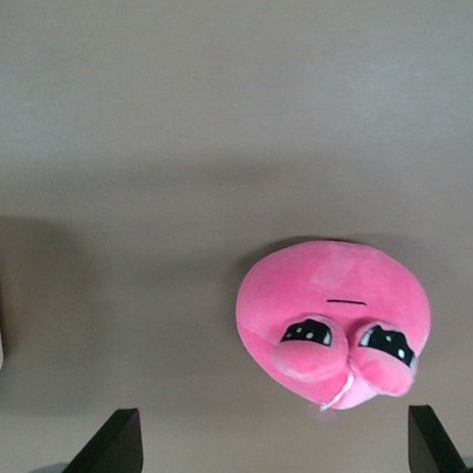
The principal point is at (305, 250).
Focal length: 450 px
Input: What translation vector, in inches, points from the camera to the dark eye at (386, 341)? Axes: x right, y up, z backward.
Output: 2.6, -2.8, -14.1
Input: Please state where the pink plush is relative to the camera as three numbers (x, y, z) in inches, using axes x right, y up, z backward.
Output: 1.0, -2.2, -15.4
